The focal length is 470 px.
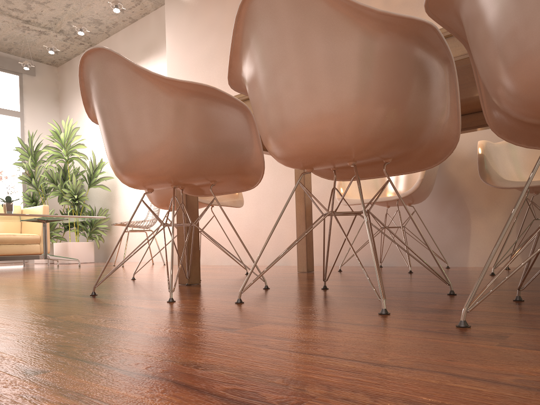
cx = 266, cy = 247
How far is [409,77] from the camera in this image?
1.23 metres

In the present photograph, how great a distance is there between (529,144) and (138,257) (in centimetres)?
598

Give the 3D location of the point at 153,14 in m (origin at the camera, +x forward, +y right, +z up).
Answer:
(6.31, -1.54, 3.16)

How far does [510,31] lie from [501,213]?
2.25m

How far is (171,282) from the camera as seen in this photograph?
1.53 metres

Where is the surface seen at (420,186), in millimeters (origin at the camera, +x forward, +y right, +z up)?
(2744, 908, 358)

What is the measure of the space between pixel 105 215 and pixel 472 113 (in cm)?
585

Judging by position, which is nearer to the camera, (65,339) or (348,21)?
(65,339)

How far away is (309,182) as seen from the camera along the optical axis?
9.67 ft

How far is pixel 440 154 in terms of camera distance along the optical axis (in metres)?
1.47

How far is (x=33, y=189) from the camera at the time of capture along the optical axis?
6.98 meters

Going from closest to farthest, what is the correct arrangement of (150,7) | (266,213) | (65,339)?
(65,339) → (266,213) → (150,7)

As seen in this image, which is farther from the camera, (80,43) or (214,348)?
(80,43)

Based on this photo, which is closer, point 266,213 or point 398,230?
point 398,230

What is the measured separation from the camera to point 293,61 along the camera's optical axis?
123 centimetres

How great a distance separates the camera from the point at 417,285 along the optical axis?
6.10ft

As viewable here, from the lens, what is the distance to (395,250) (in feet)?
11.0

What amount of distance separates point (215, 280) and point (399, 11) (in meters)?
2.36

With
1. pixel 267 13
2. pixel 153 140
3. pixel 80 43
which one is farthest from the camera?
pixel 80 43

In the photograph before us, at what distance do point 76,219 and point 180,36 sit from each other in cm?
228

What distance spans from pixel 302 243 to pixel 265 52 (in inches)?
68.3

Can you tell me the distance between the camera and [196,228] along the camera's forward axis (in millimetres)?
2229

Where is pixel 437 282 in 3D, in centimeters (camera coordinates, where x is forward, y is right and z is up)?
(195, 72, -15)
